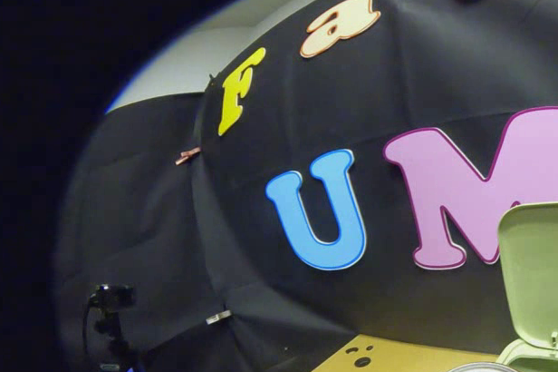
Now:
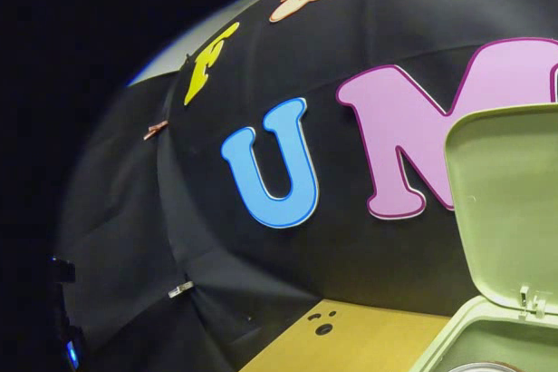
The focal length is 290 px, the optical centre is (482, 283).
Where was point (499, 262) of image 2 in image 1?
[535, 314]
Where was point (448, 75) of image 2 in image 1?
[485, 141]
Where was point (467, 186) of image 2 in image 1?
[513, 259]
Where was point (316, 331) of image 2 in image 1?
[354, 363]
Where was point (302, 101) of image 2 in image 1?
[348, 153]
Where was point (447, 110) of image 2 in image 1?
[485, 176]
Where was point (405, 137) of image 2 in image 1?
[449, 199]
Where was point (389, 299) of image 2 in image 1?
[426, 337]
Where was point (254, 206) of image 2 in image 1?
[301, 248]
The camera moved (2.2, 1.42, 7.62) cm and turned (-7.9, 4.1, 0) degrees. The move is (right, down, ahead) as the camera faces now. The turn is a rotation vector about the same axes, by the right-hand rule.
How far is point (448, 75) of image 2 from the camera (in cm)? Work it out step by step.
In image 1: (485, 141)
Lens distortion: too large to triangulate
Depth by eye ~ 28.2 cm
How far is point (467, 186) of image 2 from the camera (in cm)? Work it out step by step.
In image 1: (513, 259)
Lens distortion: too large to triangulate
Depth by eye ~ 20.7 cm
